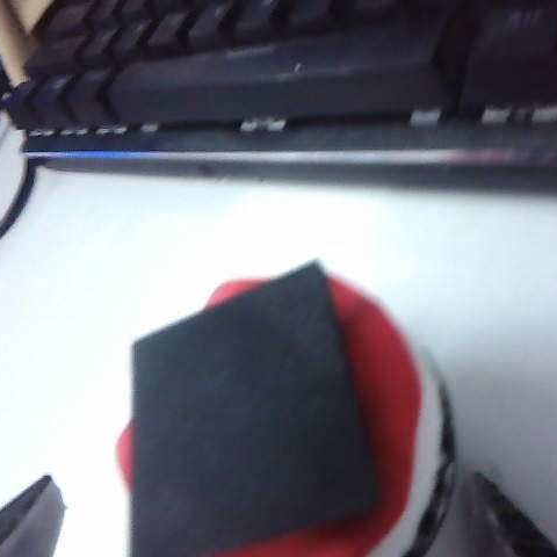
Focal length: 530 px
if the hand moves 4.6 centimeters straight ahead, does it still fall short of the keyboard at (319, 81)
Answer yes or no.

Yes.

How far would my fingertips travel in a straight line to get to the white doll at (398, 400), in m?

0.037 meters.

